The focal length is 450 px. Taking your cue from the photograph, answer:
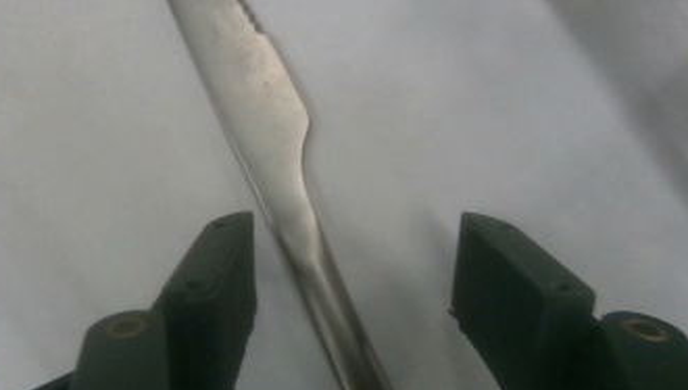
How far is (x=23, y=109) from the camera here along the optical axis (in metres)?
0.118

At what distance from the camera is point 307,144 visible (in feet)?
0.390

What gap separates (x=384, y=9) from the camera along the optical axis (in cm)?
12.2

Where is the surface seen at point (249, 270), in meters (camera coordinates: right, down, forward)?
(-0.020, 0.016, 0.092)

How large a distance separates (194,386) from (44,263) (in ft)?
0.250

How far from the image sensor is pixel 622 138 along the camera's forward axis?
121mm

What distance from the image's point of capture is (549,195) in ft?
0.394

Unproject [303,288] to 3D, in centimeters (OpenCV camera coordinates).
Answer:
(-1.1, 2.4, 11.6)

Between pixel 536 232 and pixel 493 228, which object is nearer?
pixel 493 228

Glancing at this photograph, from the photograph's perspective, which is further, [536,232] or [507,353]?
[536,232]

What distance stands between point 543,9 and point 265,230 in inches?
3.62

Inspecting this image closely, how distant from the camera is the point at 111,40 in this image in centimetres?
11.9

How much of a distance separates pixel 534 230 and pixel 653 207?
31 mm

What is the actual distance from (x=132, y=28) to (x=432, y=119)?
0.274ft

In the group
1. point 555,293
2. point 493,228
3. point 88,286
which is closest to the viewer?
point 555,293

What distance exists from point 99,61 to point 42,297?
65 mm

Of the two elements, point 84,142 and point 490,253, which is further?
point 84,142

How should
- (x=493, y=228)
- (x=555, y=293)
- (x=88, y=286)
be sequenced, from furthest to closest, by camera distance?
(x=88, y=286) > (x=493, y=228) > (x=555, y=293)

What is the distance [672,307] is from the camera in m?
0.119

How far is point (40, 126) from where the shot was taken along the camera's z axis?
0.386 feet

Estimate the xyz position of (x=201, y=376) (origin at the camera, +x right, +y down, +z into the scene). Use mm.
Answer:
(-22, 28, 67)

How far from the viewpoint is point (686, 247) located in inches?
4.73

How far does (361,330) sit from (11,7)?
0.420 ft
